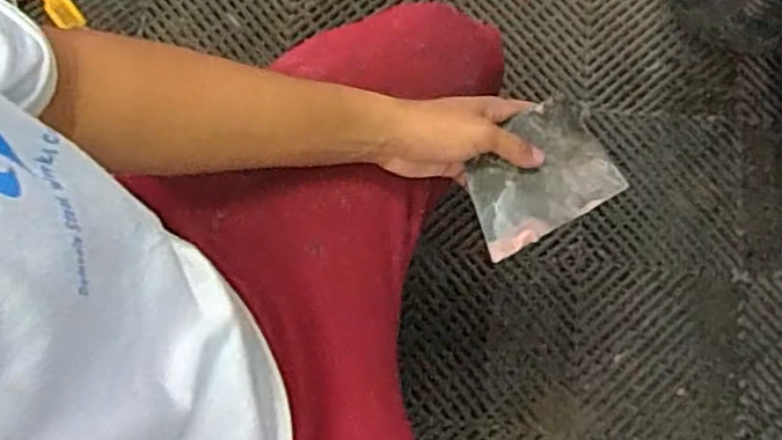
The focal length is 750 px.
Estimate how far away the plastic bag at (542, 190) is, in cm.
63.2
